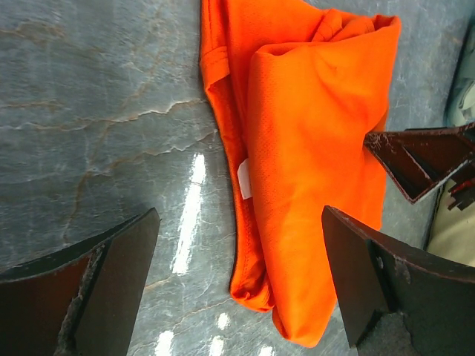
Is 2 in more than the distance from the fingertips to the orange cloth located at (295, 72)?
no
